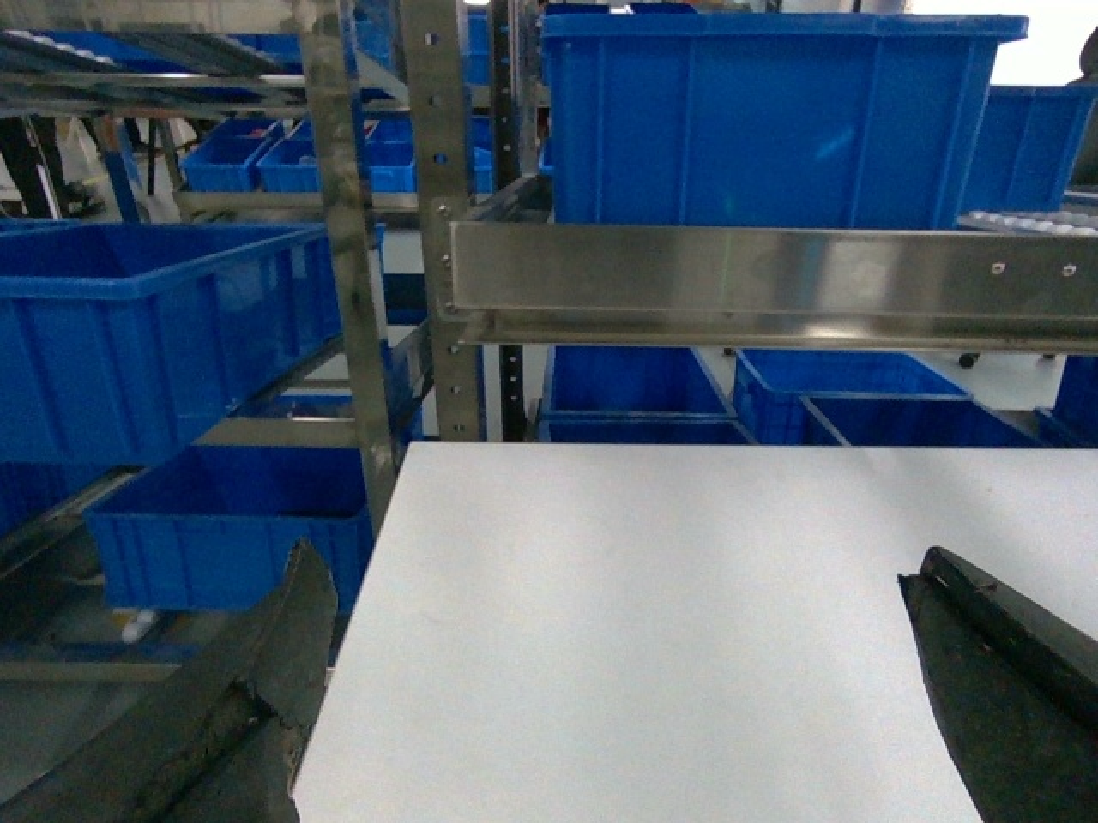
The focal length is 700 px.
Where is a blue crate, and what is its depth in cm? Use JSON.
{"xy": [814, 120], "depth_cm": 51.8}
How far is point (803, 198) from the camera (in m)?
0.543
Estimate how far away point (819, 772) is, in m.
0.347
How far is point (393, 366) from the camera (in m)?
0.753
